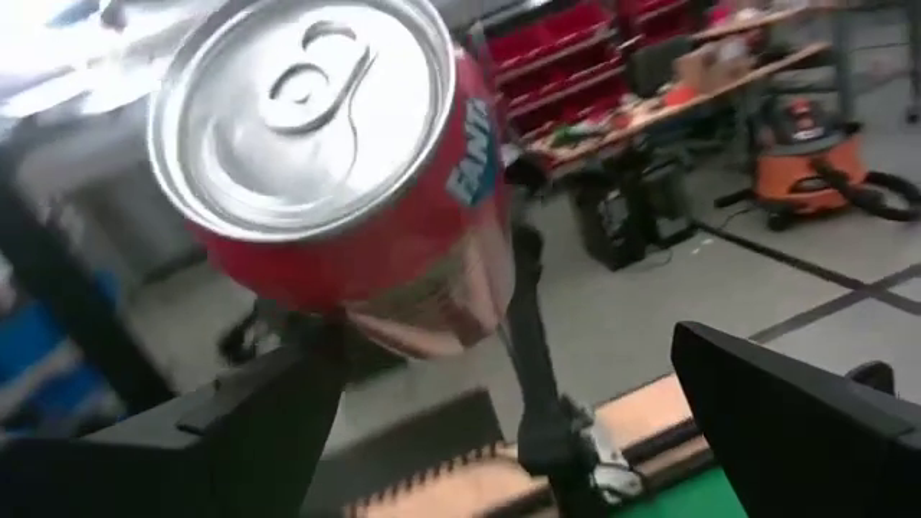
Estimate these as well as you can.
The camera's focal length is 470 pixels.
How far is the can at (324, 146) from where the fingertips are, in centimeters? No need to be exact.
6 cm away.
